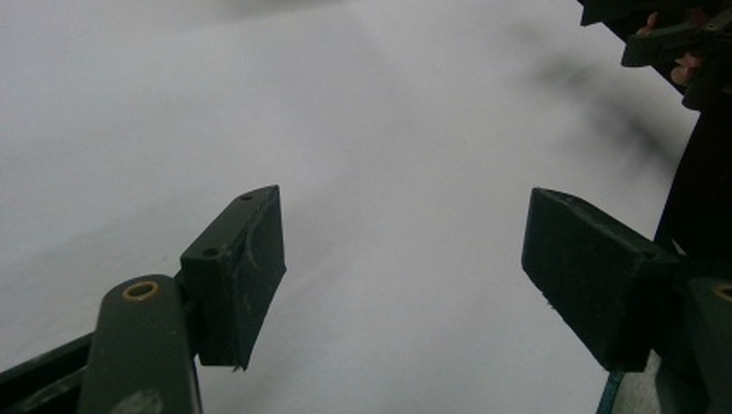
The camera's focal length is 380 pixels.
How far is the surface at (299, 352) located from the surface at (290, 354)?
Answer: 0.3 centimetres
Say which is more distant from the camera: the surface at (451, 150) or the surface at (392, 344).
A) the surface at (392, 344)
B) the surface at (451, 150)
Answer: B) the surface at (451, 150)
Camera distance of the surface at (404, 323)?
A) 17.1 centimetres
B) 12.1 centimetres
Answer: A) 17.1 centimetres
What's the depth to the surface at (646, 112)?
A) 21.9 centimetres
B) 135.6 centimetres
C) 40.2 centimetres
D) 73.8 centimetres
Answer: C) 40.2 centimetres
distance the surface at (404, 323) and the surface at (392, 344)
Answer: 1.2 centimetres
Tell me how far into the scene the surface at (299, 352) sits, measured from the camera.
A) 14.6 centimetres
B) 24.0 centimetres
Answer: A) 14.6 centimetres
Can you tell how far the surface at (290, 354) is from the camera?
A) 8.0 centimetres
B) 4.4 centimetres
C) 2.4 centimetres
D) 14.5 centimetres
Answer: D) 14.5 centimetres
I'd like to know the distance between the surface at (646, 112) and the surface at (451, 150).
A) 6.7 centimetres
B) 63.9 centimetres
C) 14.2 centimetres
D) 30.1 centimetres
Answer: D) 30.1 centimetres
